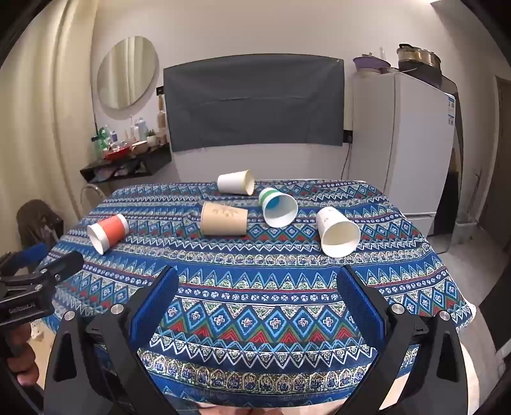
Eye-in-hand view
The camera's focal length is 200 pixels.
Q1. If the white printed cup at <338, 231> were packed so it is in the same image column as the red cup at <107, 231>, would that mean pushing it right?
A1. no

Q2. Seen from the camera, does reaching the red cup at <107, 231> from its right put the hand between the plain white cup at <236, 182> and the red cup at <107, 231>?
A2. yes

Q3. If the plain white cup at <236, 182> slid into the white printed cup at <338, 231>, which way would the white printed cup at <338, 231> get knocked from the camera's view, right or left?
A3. right

